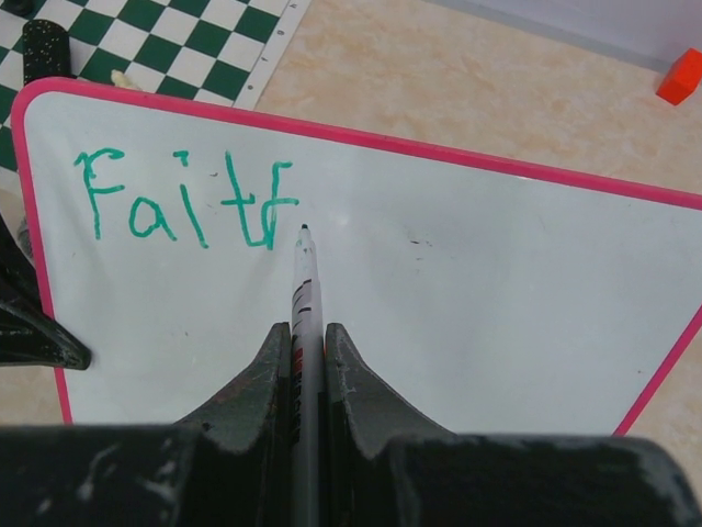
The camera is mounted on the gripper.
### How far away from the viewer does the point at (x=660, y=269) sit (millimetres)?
Looks like 232 mm.

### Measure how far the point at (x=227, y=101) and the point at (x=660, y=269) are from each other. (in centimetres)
My estimate is 38.3 cm.

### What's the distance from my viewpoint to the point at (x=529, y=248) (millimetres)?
Maybe 231 mm.

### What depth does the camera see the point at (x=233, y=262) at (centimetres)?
It's roughly 24.3 cm from the lens.

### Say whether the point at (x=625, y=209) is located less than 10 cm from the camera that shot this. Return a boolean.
False

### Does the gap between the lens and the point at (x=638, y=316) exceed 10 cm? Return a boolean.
True

